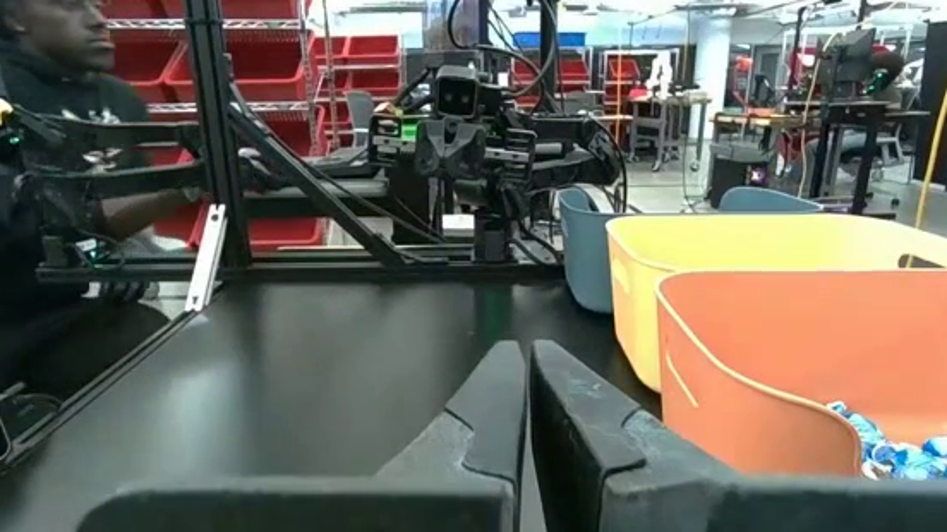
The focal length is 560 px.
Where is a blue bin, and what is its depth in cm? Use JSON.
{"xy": [747, 198], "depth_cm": 72.8}
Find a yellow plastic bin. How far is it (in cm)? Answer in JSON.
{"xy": [678, 242], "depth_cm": 58.1}
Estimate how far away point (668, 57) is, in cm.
458.8
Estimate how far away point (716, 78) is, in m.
4.635
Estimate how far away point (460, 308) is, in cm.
65.0
